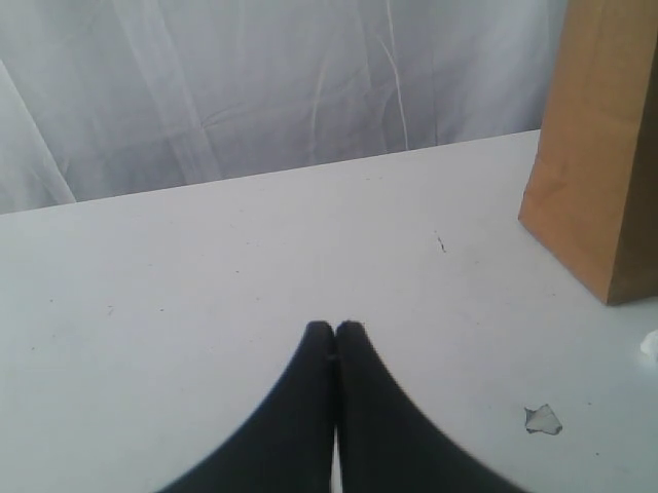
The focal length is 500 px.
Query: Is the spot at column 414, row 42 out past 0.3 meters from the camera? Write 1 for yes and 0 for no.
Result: 1
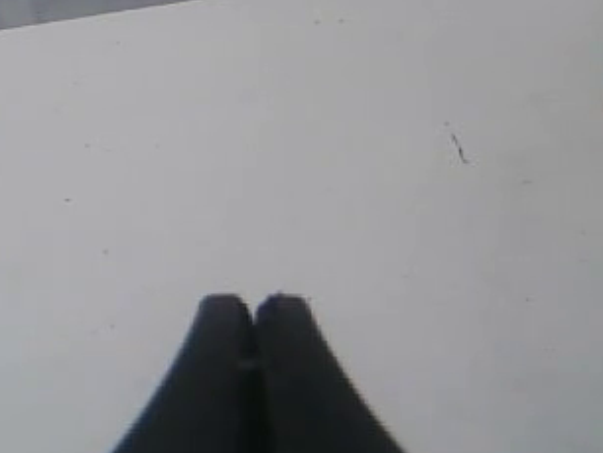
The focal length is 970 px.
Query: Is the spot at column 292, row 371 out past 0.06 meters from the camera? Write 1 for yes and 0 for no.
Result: 1
